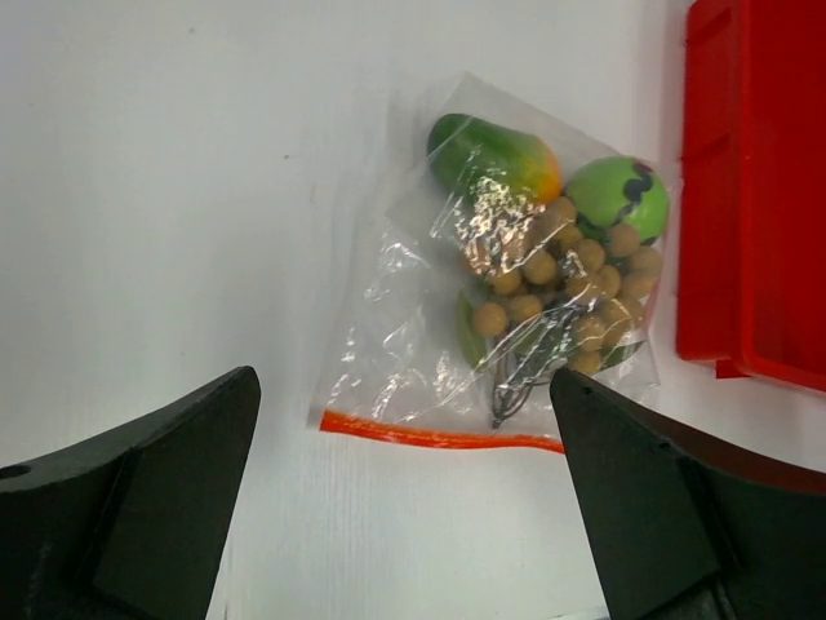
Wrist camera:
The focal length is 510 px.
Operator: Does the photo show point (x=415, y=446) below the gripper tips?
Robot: Yes
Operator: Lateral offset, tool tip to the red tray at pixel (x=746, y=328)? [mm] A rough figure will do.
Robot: Right 264 mm
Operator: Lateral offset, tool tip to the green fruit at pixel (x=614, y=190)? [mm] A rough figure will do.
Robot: Right 145 mm
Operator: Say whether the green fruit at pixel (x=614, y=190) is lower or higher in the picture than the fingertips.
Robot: Higher
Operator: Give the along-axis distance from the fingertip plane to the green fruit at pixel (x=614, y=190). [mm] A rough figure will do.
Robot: 223 mm
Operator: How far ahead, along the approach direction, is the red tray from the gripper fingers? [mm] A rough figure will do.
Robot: 168 mm
